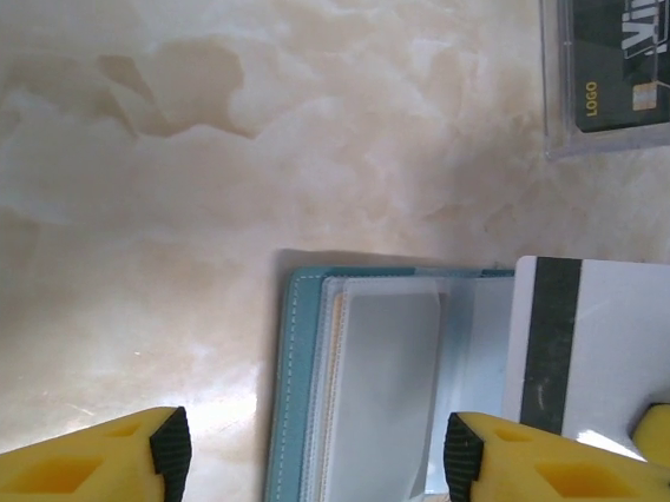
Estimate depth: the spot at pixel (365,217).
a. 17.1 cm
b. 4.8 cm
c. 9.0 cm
a
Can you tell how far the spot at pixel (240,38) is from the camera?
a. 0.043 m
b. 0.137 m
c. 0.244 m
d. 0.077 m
b
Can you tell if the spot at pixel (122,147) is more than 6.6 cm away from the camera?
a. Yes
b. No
a
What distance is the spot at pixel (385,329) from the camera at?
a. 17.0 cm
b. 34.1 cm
a
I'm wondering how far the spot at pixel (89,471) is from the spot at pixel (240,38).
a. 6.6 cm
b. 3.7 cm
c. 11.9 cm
c
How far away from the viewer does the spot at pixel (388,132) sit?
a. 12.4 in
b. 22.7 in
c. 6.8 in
c
